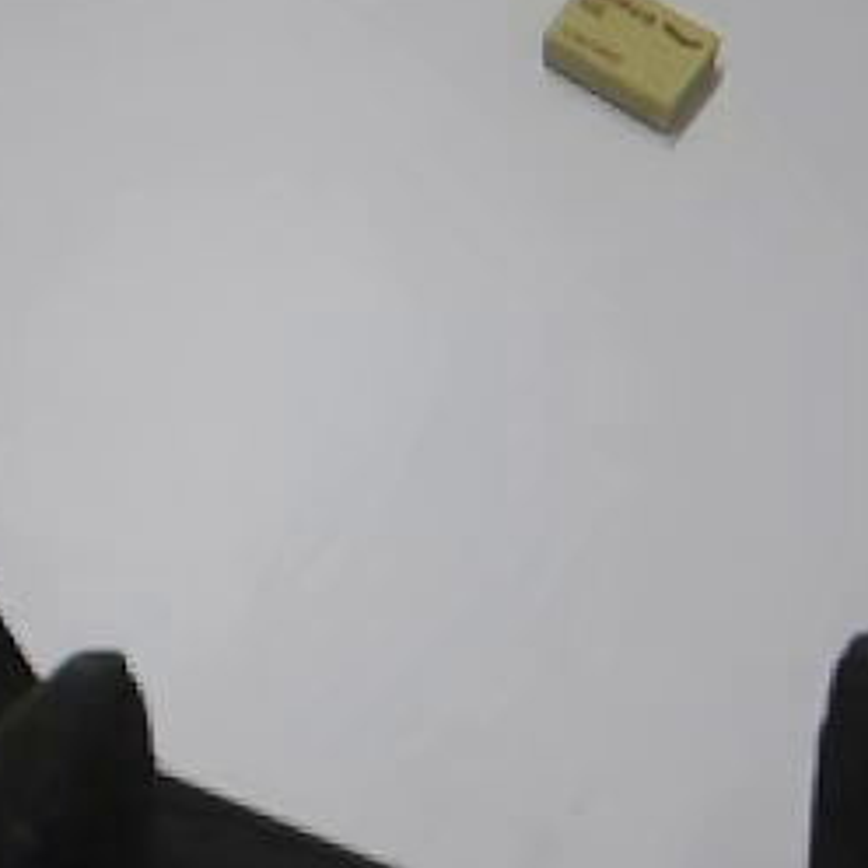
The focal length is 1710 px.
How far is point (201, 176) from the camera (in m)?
0.356
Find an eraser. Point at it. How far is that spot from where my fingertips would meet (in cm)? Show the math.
Where the fingertips would meet: pixel (498, 776), depth ≈ 12.1 cm
Eraser: pixel (642, 57), depth ≈ 35.7 cm
Forward = object depth - fingertip depth = 35.7 - 12.1 = 23.6 cm
Right of the fingertips ≈ 2.8 cm
Down from the fingertips ≈ -10.0 cm
Straight-line distance = √(forward² + right² + down²) = √(23.6² + 2.8² + (-10.0)²) = 25.8 cm
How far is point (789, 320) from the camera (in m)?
0.348
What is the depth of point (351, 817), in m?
0.310
